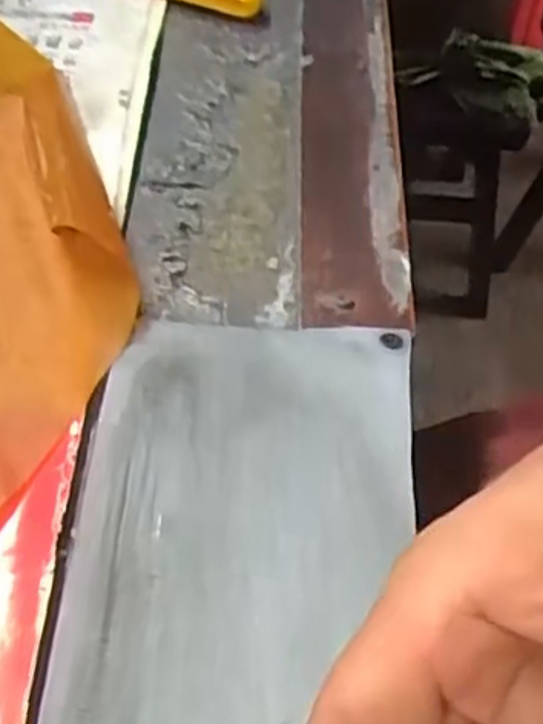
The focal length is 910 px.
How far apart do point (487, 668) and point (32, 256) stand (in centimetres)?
20.2

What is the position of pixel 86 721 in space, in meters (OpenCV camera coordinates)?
(-0.045, 0.087, 0.212)

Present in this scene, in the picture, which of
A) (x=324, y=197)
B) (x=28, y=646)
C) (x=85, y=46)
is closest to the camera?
(x=28, y=646)

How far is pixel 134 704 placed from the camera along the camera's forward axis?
21.5 centimetres

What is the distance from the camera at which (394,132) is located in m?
0.363

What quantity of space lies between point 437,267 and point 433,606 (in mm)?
1098

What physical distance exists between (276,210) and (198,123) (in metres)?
0.057

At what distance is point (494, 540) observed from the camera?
175 millimetres

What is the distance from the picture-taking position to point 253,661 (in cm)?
22.2

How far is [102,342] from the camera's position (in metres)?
0.282

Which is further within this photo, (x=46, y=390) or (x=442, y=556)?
(x=46, y=390)

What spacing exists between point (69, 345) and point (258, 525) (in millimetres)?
86

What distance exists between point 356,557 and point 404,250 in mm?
123

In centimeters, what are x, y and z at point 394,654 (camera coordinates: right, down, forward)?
(2.4, 5.6, 17.1)

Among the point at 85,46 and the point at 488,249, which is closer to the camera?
the point at 85,46

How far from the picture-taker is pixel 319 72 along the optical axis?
384mm

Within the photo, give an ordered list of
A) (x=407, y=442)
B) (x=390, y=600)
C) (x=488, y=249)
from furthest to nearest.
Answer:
(x=488, y=249)
(x=407, y=442)
(x=390, y=600)

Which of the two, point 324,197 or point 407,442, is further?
point 324,197

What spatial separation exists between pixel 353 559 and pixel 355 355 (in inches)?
2.71

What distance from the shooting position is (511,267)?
1.299m

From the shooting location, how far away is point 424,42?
124.0 cm

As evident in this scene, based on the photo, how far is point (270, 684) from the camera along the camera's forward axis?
219 millimetres

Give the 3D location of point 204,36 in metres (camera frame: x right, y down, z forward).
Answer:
(-0.028, -0.137, 0.396)
